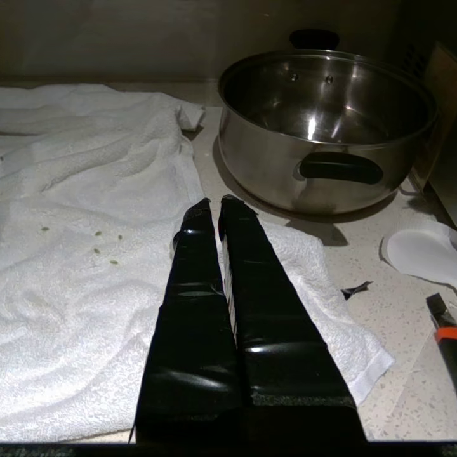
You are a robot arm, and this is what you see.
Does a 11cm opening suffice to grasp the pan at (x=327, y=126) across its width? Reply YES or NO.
NO
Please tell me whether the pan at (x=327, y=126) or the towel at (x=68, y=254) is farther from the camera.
Farther: the pan
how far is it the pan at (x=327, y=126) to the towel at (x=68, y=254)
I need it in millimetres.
That's roughly 399mm.
